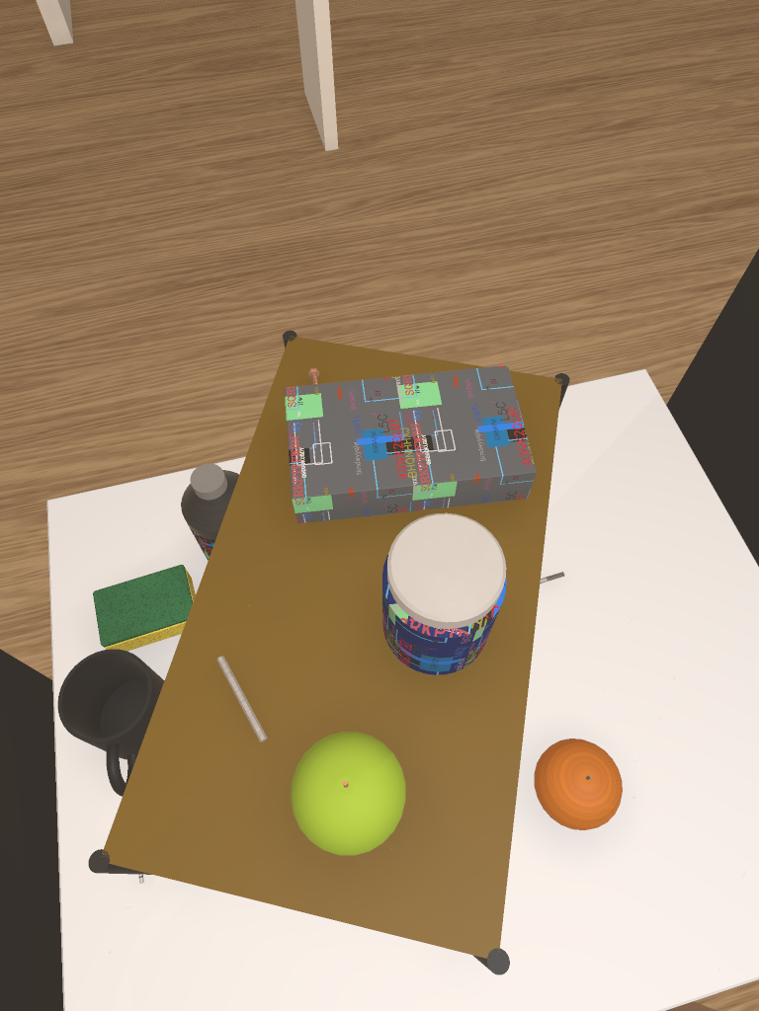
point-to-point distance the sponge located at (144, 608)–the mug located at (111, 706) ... 9.4 centimetres
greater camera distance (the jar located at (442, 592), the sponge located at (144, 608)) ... the sponge
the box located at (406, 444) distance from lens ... 49.4 centimetres
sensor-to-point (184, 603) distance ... 65.8 centimetres
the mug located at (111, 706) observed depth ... 64.1 centimetres
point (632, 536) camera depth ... 72.5 centimetres
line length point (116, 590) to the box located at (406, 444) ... 34.7 centimetres
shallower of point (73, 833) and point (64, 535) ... point (73, 833)
